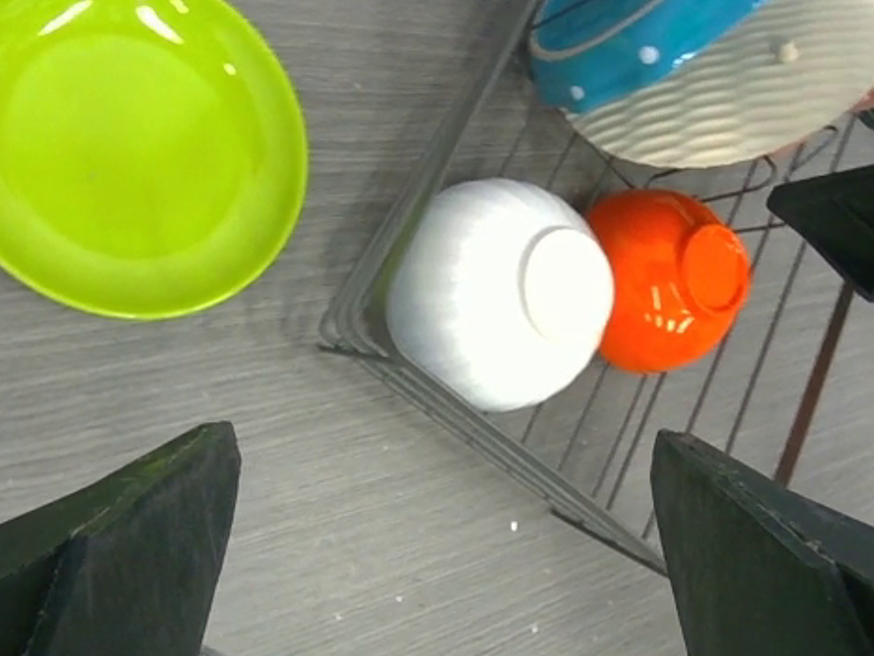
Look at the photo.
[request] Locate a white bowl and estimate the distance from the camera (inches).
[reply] <497, 292>, 14 inches
